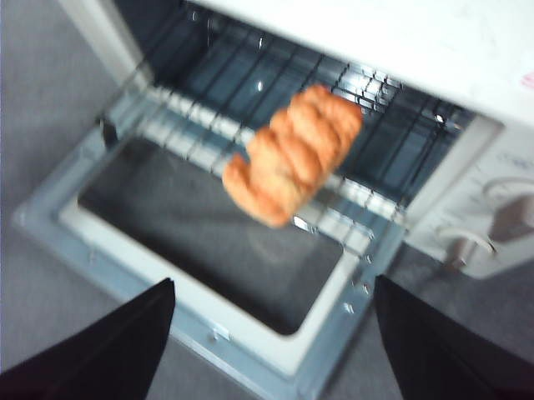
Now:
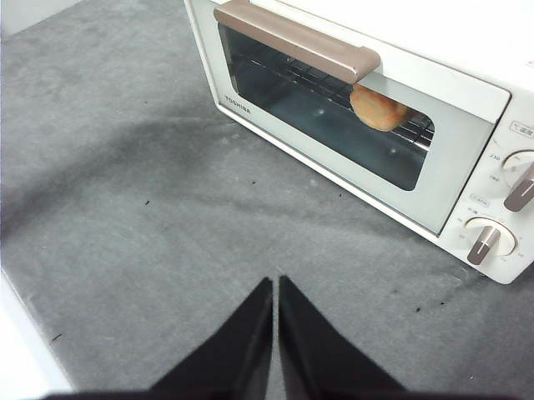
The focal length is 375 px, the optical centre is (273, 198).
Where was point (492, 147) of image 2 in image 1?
[473, 171]
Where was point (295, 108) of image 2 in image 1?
[230, 83]
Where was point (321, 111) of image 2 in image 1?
[259, 84]
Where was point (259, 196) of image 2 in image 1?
[204, 200]
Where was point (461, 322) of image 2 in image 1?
hidden
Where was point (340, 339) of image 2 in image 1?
on the gripper
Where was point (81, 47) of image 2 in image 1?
out of view
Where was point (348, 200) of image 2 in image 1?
hidden
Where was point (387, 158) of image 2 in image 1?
hidden
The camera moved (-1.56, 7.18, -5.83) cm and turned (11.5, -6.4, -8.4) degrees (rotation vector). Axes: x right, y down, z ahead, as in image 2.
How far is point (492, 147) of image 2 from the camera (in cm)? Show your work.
In image 1: (473, 171)
Lens distortion: small
Corrected for the turn = (473, 171) rotated by (-11.5, 6.4, 8.4) degrees = (530, 283)
Disparity in y = 283 − 147 = 136 px
Pixels from centre = 283 − 198 = 85 px
Depth = (focal length × move down − pixels from centre × move ahead) / disparity = (375 × 7.18 − 85 × (-5.83)) / 136 = (2692.5 − (-495.55)) / 136 = 3188.05 / 136 = 23.4 cm
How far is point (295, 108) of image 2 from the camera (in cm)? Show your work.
In image 1: (230, 83)
Lens distortion: small
Corrected for the turn = (230, 83) rotated by (-11.5, 6.4, 8.4) degrees = (284, 160)
Disparity in y = 160 − 108 = 52 px
Pixels from centre = 160 − 198 = -38 px
Depth = (focal length × move down − pixels from centre × move ahead) / disparity = (375 × 7.18 − (-38) × (-5.83)) / 52 = (2692.5 − 221.54) / 52 = 2470.96 / 52 = 47.5 cm
